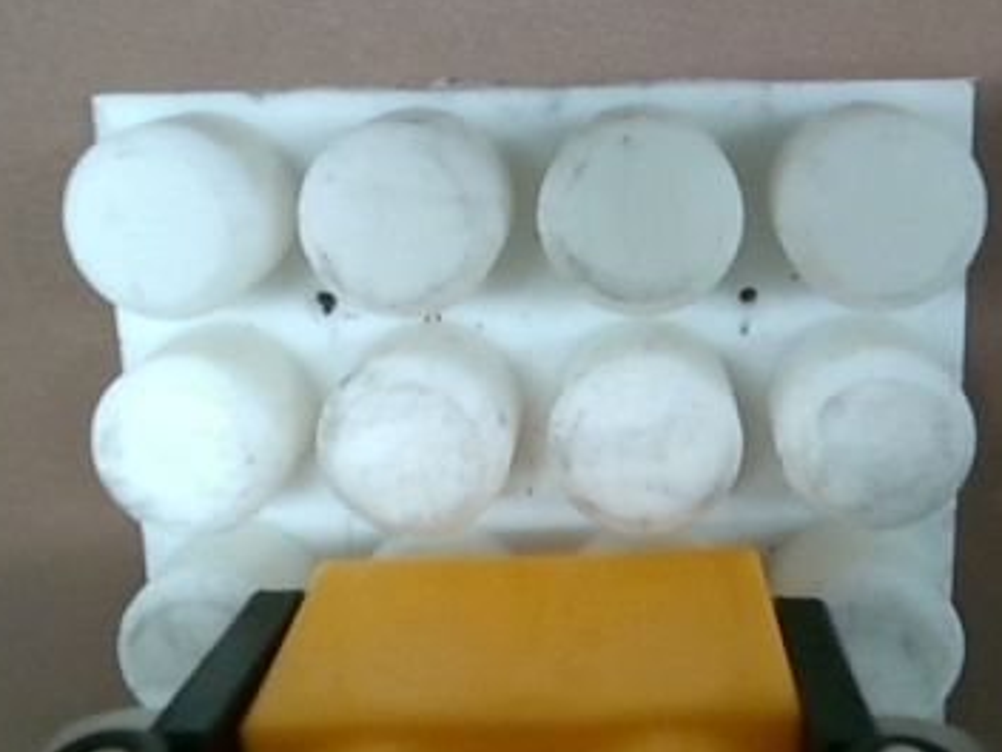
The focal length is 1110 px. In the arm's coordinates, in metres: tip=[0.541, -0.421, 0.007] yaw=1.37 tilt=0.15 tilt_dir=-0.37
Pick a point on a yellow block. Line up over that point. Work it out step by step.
Yellow block: at (522, 724)
Where the gripper would land: (549, 576)
Error right in the image ≈ 0.003 m
Error up in the image ≈ 0.022 m, ignoring height (the point only appears below the landing spot because of the viewpoint)
Image right, in the arm's axes = (cos(yaw), sin(yaw)) = (cos(1.37), sin(1.37)) = (0.199, 0.980)
Image up, in the arm's axes = (-sin(yaw), cos(yaw)) = (-0.980, 0.199)
Move = error right × image right + error up × image up = 0.003 × (0.199, 0.980) + 0.022 × (-0.980, 0.199) = (-0.021, 0.007) m
New position = tip + move = (0.541, -0.421) + (-0.021, 0.007) = (0.520, -0.414) m
Distance to move = √((-0.021)² + 0.007²) = 0.022 m
Lined up already (within 0.02 m)? 0.022 ≥ 0.02, so no
